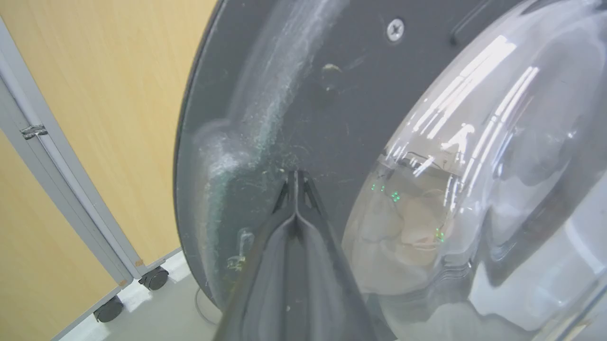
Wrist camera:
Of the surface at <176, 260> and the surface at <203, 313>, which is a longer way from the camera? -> the surface at <176, 260>
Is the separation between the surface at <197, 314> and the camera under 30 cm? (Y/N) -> N
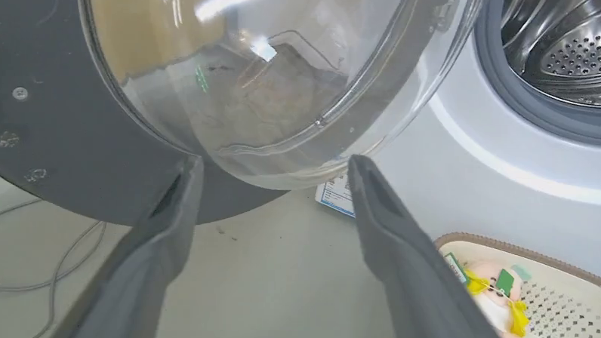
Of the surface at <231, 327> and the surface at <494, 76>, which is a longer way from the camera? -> the surface at <231, 327>
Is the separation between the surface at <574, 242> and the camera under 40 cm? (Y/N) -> N
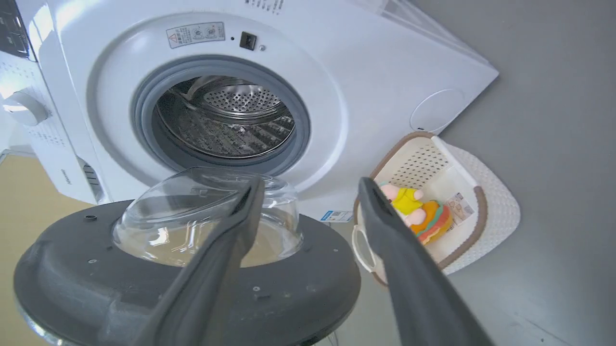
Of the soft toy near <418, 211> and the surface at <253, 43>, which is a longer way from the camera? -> the soft toy near <418, 211>
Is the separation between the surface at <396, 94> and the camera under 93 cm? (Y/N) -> Y
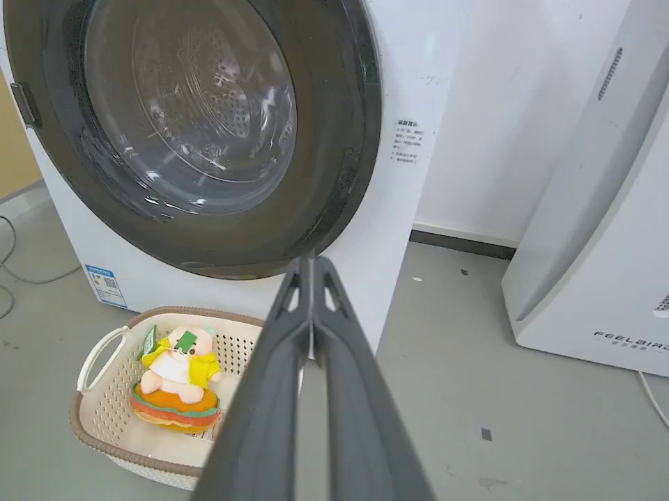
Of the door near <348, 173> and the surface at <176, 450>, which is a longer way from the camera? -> the surface at <176, 450>
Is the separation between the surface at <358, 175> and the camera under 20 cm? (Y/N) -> N
